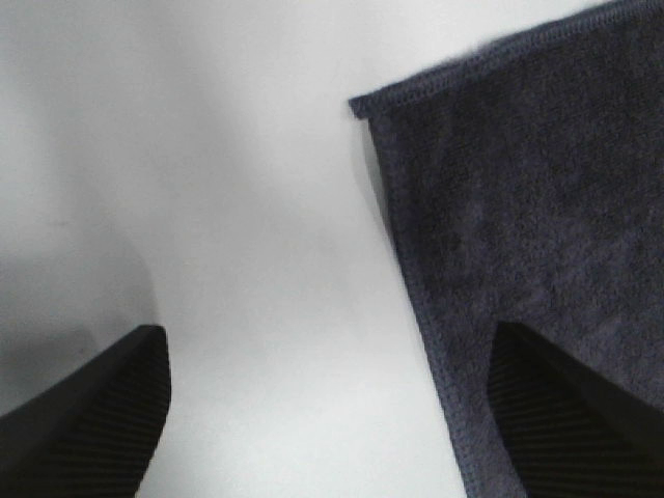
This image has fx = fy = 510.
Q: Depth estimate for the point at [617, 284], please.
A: about 0.191 m
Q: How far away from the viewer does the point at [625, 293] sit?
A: about 0.193 m
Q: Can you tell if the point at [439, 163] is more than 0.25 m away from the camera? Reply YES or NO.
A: NO
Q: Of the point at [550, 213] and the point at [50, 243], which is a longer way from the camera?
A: the point at [550, 213]
